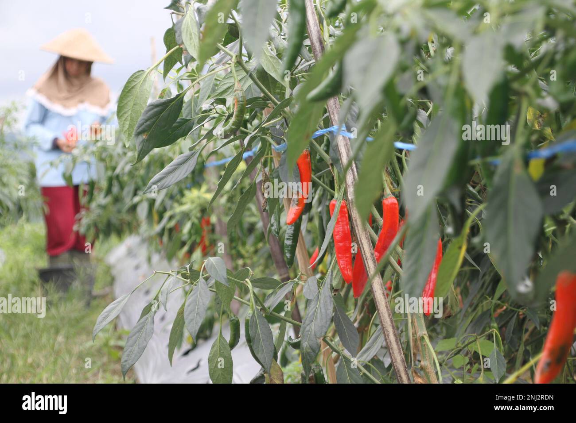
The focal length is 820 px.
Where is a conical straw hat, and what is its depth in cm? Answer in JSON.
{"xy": [78, 47], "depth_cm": 488.9}
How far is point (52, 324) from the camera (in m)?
4.259
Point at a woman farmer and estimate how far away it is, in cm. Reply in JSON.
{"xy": [61, 136], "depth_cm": 493.1}
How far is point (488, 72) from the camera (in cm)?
155.4
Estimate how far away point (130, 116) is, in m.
2.081
